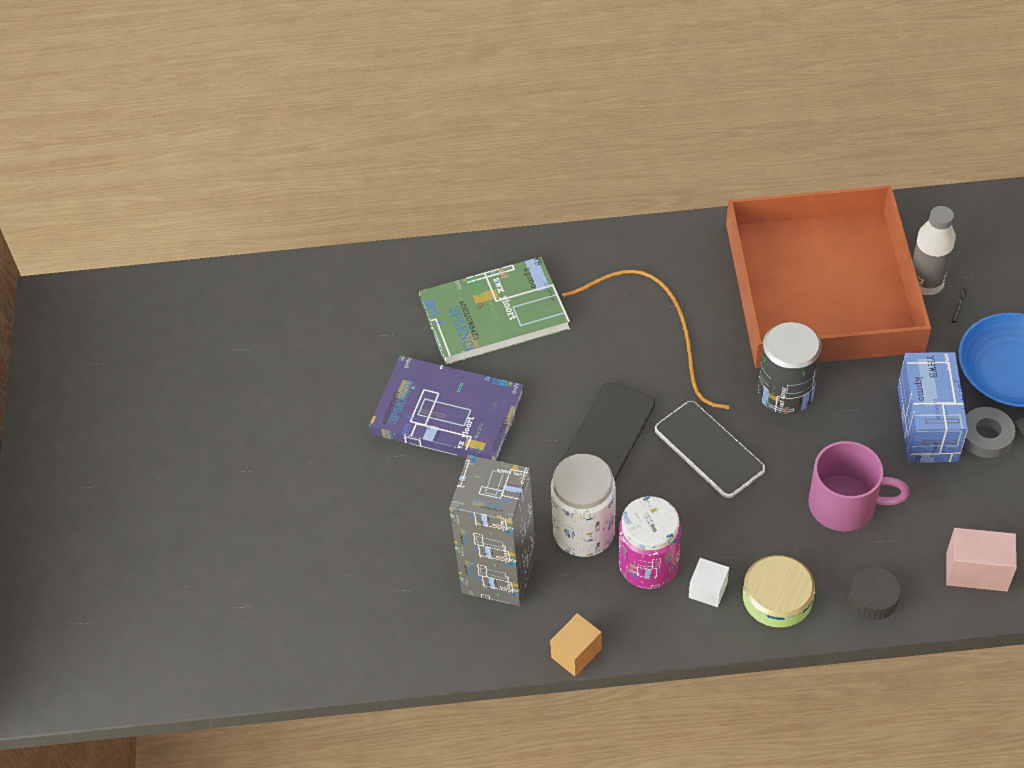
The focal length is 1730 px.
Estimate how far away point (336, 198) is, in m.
3.627
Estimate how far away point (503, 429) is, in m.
2.255
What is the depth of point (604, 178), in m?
3.624
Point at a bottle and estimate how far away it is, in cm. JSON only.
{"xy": [934, 250], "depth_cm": 229.8}
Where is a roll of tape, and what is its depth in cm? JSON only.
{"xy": [994, 422], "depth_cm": 223.2}
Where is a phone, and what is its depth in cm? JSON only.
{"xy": [710, 449], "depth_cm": 223.4}
